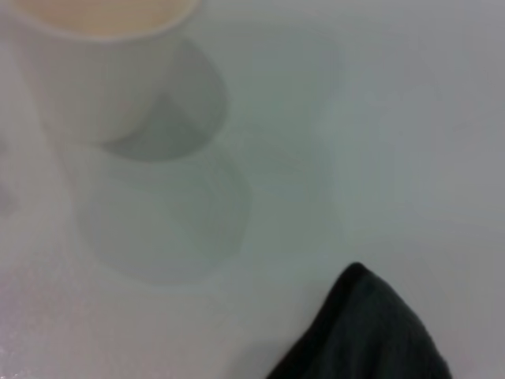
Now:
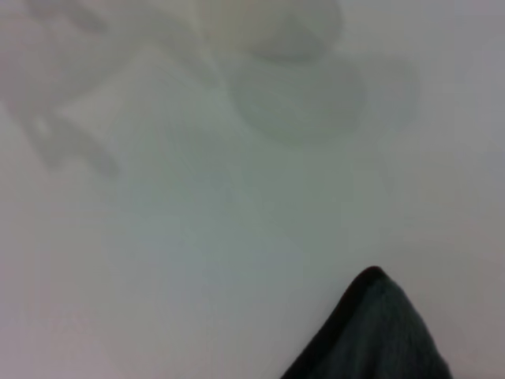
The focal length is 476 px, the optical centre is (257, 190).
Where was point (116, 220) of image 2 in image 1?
out of view
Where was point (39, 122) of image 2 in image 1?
out of view
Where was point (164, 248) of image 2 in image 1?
out of view
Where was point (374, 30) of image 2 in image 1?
[277, 103]
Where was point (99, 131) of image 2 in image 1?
out of view
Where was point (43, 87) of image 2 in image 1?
out of view
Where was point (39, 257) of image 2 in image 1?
out of view
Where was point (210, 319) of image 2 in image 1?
out of view
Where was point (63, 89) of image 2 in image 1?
out of view
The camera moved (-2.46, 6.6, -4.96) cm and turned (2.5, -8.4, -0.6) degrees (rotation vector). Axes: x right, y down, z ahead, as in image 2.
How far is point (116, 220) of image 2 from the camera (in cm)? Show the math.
Same point in image 1: out of view, so can't triangulate
Depth by eye: about 23.0 cm
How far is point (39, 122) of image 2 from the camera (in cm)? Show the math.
Same point in image 1: out of view, so can't triangulate
Depth by eye: about 24.5 cm
